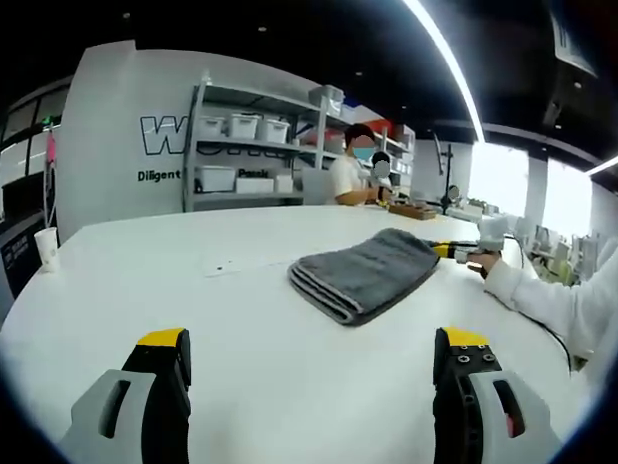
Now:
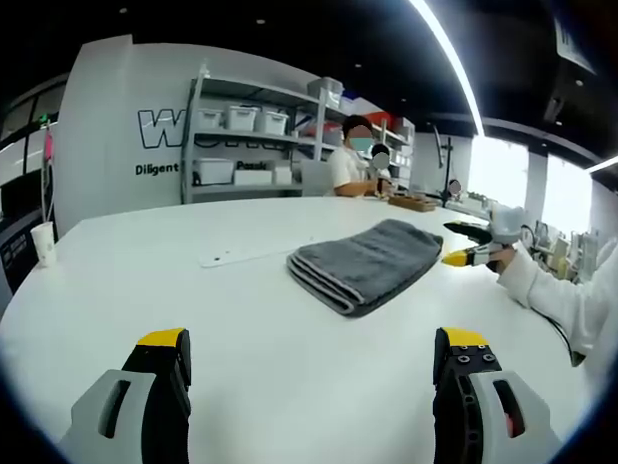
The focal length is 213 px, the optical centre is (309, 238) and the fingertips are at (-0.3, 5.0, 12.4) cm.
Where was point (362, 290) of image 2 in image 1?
[360, 300]
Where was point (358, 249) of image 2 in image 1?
[357, 259]
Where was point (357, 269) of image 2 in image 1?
[356, 279]
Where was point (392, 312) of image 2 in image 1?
[390, 321]
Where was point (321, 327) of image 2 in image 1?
[321, 336]
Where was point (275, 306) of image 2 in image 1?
[276, 316]
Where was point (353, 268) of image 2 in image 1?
[352, 278]
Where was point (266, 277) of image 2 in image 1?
[266, 287]
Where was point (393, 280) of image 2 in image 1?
[391, 290]
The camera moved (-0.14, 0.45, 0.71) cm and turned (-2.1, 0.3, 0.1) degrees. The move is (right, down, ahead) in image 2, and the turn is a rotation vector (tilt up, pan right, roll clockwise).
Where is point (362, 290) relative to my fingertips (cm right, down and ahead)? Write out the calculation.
In image 1: (360, 300)
Lens distortion: small
With the camera's turn undone = (360, 300) rotated by (2.1, -0.3, -0.1) degrees = (358, 291)
Shift in x = 358 - 362 = -4 px, too small to triangulate
Depth by eye ≈ 25.8 cm
Right of the camera ≈ 6.6 cm
Down from the camera ≈ 6.6 cm
From the fingertips = (right, down, depth) - fingertips = (6.6, 6.6, 25.8) - (-0.3, 5.0, 12.4) = (6.9, 1.6, 13.4) cm
Between the fingers? no
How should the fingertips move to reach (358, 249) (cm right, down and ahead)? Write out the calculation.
In image 1: (357, 259)
Lens distortion: small
With the camera's turn undone = (357, 259) rotated by (2.1, -0.3, -0.1) degrees = (356, 251)
Shift in x = 356 - 358 = -2 px, too small to triangulate
Depth by eye ≈ 37.3 cm
Right of the camera = (x - centre x) · depth / focal length = (358 - 309) · 37.3 / 213 = 8.6 cm
Down from the camera = (y - centre y) · depth / focal length = (249 - 238) · 37.3 / 213 = 1.9 cm
From the fingertips = (right, down, depth) - fingertips = (8.6, 1.9, 37.3) - (-0.3, 5.0, 12.4) = (8.9, -3.1, 24.9) cm
Between the fingers? no
